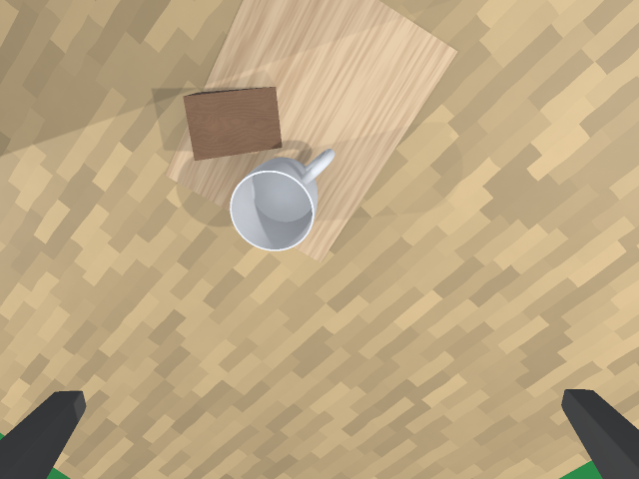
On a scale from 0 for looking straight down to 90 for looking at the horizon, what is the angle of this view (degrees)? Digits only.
23
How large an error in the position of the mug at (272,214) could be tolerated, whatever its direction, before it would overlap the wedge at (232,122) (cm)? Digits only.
1.0
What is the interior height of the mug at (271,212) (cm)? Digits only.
7.1
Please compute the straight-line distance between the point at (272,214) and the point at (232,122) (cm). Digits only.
11.3
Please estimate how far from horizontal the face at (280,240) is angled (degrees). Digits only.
89
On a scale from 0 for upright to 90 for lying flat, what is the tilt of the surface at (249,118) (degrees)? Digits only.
62
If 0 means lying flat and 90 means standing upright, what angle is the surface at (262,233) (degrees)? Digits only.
88
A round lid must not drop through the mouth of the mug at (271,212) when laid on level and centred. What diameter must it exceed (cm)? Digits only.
8.0
